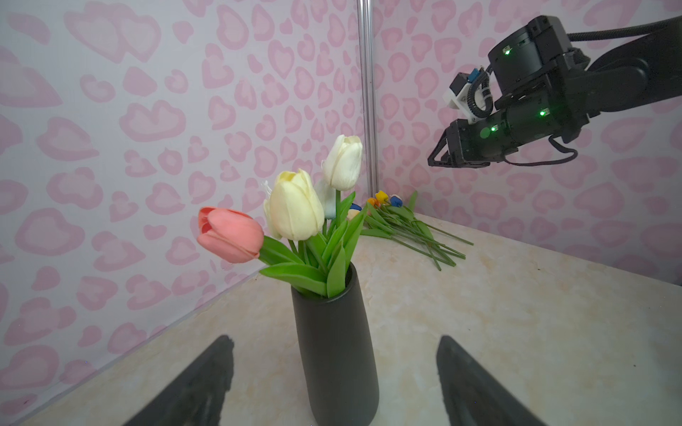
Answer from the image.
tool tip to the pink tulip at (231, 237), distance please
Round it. The gap is 10 centimetres.
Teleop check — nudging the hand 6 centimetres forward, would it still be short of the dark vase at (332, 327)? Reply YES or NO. YES.
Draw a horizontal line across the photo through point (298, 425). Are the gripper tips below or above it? The gripper tips appear above point (298, 425) in the photo.
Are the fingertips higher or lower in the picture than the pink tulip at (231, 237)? The fingertips are lower in the picture.
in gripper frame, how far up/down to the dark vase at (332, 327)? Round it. The gripper should go 11 centimetres down.
